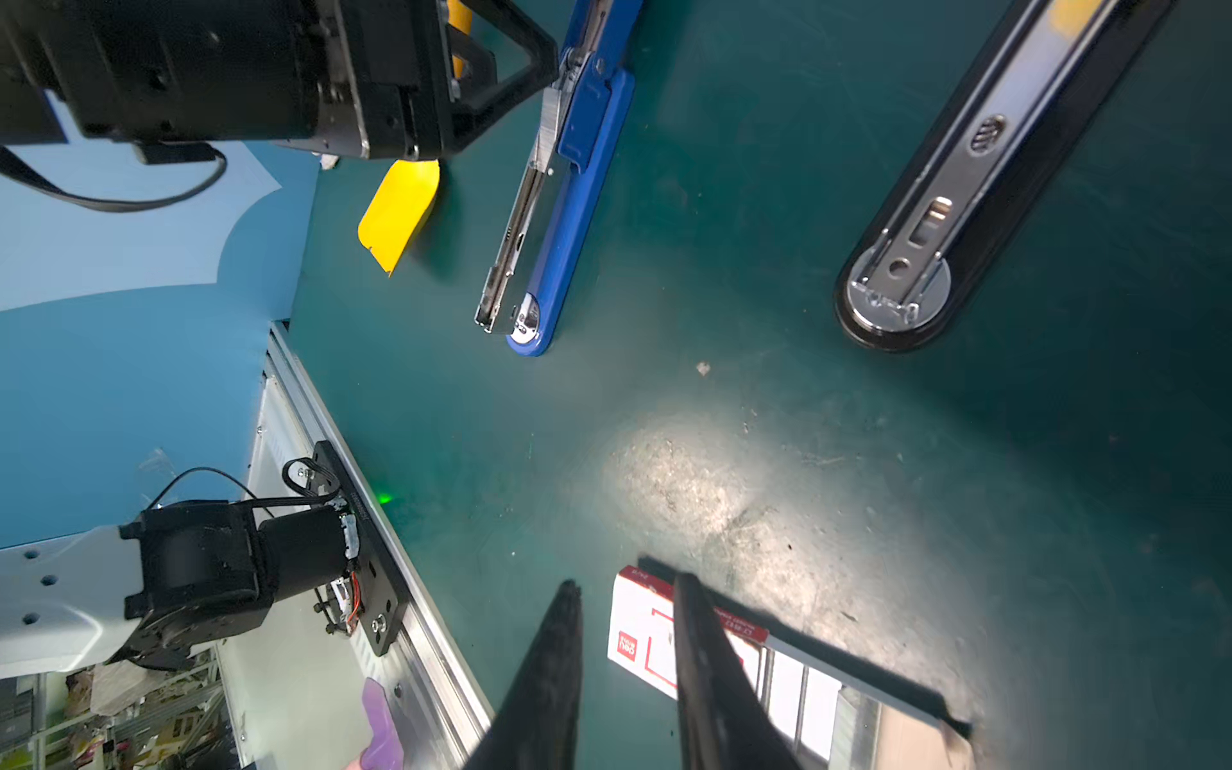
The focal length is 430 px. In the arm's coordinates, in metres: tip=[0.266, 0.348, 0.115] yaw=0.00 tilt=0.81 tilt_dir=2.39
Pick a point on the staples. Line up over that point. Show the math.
Staples: pixel (793, 693)
Going straight down, the gripper lands at: (767, 495)
Gap right in the image ~ 0.010 m
Gap up in the image ~ -0.068 m
Image right, in the arm's axes = (cos(yaw), sin(yaw)) = (cos(0.00), sin(0.00)) = (1.000, 0.000)
Image up, in the arm's axes = (-sin(yaw), cos(yaw)) = (0.000, 1.000)
Move = gap right * image right + gap up * image up = 0.010 * (1.000, 0.000) + (-0.068) * (0.000, 1.000) = (0.010, -0.068) m
New position = tip + move = (0.266, 0.348) + (0.010, -0.068) = (0.276, 0.280) m
Distance to move = sqrt(0.010**2 + (-0.068)**2) = 0.069 m
Lined up before moving (within 0.02 m)? 0.069 >= 0.02, so no
